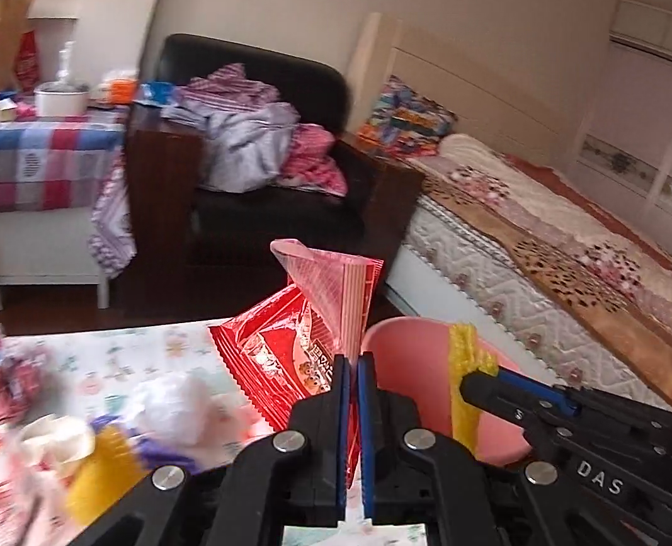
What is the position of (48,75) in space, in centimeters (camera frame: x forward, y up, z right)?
(105.6, 76.1, -113.5)

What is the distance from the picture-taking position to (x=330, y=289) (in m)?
0.142

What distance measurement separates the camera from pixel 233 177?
3.352ft

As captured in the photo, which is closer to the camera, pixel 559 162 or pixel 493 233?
pixel 493 233

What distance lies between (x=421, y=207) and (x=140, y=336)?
3.590 ft

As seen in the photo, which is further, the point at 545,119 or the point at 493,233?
the point at 545,119

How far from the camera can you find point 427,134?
1.598m

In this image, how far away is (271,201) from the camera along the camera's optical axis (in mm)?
1095

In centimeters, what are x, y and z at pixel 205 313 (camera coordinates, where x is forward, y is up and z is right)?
(108.6, -11.8, -38.3)

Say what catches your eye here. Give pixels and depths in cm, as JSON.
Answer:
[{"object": "white crumpled plastic bag", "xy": [174, 405], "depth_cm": 25.9}, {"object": "crinkly red plastic snack wrapper", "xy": [294, 345], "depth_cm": 16.7}]

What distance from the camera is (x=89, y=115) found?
0.851 m

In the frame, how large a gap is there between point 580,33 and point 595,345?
273.4cm

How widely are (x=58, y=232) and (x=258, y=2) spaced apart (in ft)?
3.813

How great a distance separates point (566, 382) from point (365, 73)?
4.688ft

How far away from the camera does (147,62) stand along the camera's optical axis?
3.968 feet

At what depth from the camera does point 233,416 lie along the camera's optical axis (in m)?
0.321

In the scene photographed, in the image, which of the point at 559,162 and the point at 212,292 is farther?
the point at 559,162

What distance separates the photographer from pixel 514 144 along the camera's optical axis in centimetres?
226.4
